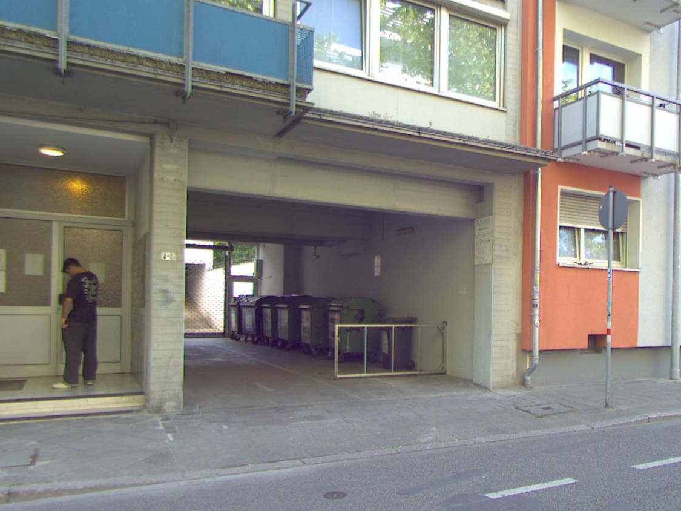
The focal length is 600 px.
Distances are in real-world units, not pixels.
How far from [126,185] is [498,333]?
21.2ft

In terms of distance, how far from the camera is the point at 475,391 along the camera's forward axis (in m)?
9.31

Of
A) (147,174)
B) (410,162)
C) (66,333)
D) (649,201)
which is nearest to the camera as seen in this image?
(147,174)

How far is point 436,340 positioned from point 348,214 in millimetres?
4232

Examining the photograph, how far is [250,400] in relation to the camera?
824 centimetres

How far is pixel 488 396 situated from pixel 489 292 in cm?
181

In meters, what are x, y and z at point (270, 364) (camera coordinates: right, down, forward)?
(-1.33, 2.06, 11.89)

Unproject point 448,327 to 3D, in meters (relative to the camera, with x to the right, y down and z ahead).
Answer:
(2.07, 1.32, 11.20)

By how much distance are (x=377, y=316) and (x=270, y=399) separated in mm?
4541

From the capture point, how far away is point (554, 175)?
10.2 m

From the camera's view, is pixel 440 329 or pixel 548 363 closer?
pixel 548 363

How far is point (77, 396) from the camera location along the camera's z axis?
25.3 ft

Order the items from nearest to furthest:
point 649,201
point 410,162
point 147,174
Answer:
point 147,174, point 410,162, point 649,201

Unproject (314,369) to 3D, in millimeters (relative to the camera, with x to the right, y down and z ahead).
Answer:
(-470, 2063, 11265)

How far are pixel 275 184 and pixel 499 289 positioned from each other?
4.03 meters

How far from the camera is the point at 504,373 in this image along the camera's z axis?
385 inches

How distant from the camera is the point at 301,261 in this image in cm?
1929

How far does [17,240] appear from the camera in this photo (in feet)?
31.4

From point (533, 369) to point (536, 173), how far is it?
328cm

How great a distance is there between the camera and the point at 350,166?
31.3 feet

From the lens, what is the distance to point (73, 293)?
8525 millimetres

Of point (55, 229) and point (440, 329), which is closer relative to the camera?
point (55, 229)

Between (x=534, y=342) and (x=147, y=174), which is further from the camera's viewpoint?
(x=534, y=342)
